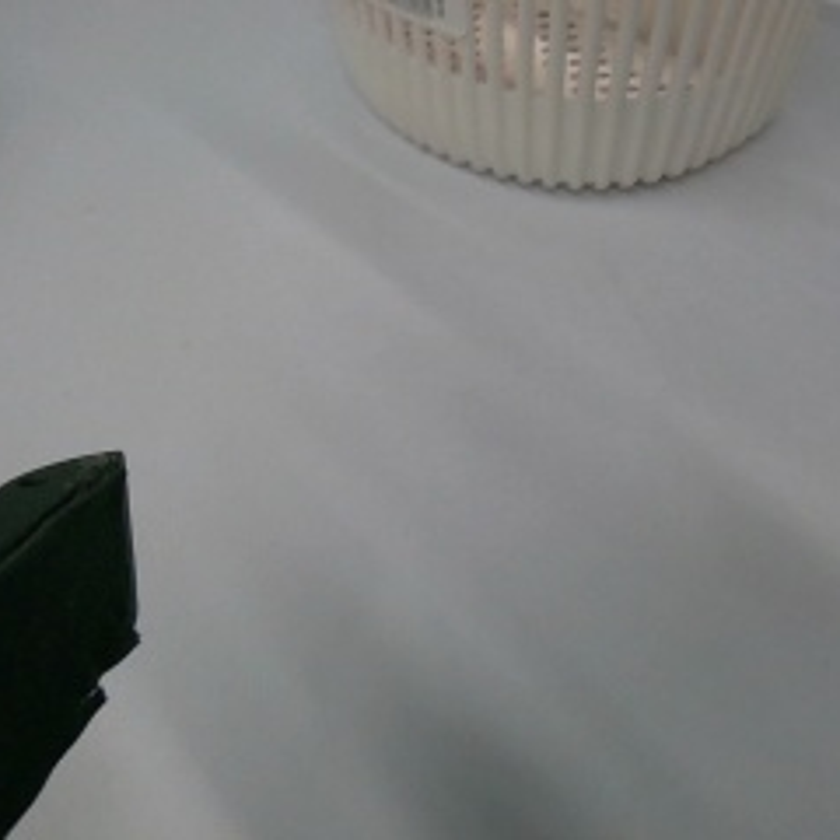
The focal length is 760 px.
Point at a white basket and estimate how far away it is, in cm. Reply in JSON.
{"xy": [656, 75], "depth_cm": 18.6}
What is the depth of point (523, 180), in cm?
21.7
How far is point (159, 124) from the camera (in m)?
0.255
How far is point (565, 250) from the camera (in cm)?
20.3
